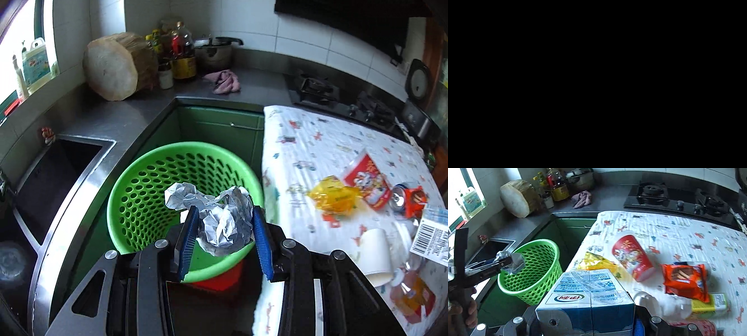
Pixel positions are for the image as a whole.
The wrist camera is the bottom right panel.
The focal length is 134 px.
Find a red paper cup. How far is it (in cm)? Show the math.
Pixel: (632, 258)
Edges: (622, 266), (644, 251)
Size in the image = sqrt((644 - 622)^2 + (266 - 251)^2) = 27 px
Actual size: about 6.3 cm
Distance from the camera = focal length * actual size / size in the image = 134 * 6.3 / 27 = 31.3 cm
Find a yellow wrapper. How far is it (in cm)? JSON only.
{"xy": [597, 264], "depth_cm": 33.0}
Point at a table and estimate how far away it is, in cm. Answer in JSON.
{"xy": [684, 242], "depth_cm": 35.9}
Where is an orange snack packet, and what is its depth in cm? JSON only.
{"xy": [685, 282], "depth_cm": 19.0}
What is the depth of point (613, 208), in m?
0.655
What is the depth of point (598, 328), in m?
0.078
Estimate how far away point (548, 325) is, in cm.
7.9
